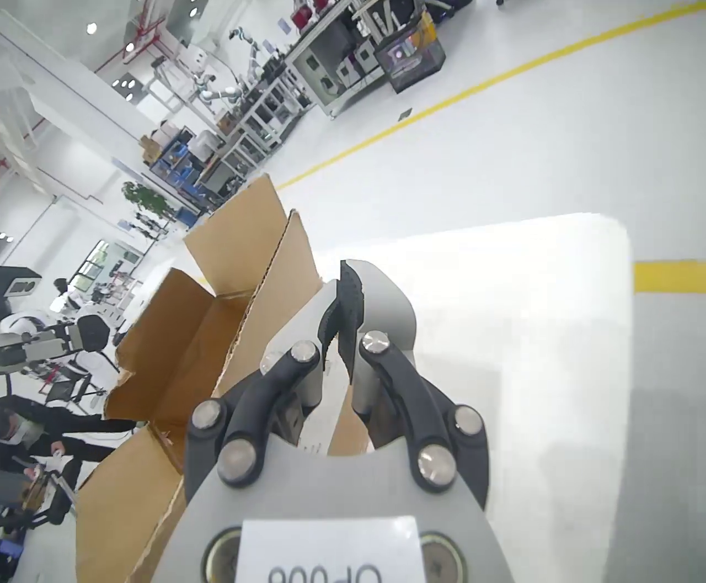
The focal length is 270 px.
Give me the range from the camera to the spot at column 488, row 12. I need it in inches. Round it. 86 inches
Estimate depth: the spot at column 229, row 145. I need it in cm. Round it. 456 centimeters
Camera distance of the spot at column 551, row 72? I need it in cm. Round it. 131 centimeters
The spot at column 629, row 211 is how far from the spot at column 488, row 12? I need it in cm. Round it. 266 centimeters
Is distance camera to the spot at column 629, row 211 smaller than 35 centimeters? no
